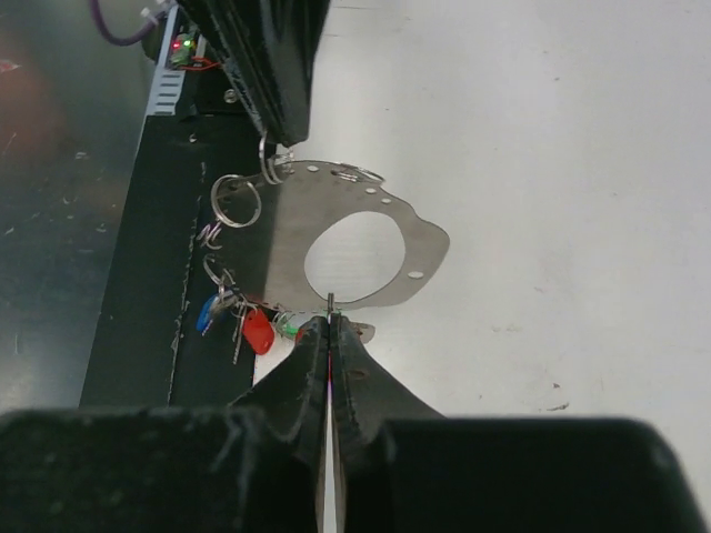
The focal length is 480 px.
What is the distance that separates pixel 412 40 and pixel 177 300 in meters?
0.357

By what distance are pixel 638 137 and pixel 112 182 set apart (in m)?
0.500

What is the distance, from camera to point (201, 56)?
481 mm

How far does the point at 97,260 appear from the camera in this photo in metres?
0.399

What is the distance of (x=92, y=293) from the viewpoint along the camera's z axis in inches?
15.29

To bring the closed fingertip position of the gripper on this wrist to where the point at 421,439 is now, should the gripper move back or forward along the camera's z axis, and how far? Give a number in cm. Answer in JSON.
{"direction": "back", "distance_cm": 11.7}

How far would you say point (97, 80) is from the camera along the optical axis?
46.9cm

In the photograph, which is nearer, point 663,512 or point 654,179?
point 663,512

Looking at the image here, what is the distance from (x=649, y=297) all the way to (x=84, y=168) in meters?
0.512

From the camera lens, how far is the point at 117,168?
0.433m

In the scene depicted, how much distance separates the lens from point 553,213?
1.438ft

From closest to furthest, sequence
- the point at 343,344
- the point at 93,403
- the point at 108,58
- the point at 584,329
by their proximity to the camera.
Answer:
1. the point at 343,344
2. the point at 93,403
3. the point at 584,329
4. the point at 108,58

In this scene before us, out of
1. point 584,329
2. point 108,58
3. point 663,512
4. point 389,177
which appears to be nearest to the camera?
point 663,512

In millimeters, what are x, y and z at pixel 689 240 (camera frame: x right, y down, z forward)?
(295, -23, 436)

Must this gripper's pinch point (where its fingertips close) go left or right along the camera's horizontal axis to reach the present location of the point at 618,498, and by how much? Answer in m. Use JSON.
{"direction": "right", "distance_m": 0.024}

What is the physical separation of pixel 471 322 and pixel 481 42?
0.307 metres

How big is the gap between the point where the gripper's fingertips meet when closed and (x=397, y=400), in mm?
67

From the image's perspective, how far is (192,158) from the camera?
44.1 cm

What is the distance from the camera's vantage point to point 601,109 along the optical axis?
48.5cm

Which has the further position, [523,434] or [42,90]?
[42,90]

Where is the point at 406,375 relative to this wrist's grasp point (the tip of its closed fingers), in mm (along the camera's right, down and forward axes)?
(47, 67, 228)

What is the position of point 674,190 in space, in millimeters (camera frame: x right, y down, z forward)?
(295, -70, 455)

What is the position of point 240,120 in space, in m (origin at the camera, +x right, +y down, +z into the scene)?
(-0.111, -0.141, 0.459)

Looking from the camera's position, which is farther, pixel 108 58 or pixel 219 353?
pixel 108 58

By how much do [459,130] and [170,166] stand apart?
275 millimetres

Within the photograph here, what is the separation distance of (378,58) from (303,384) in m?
0.472

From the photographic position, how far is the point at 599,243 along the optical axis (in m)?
0.429
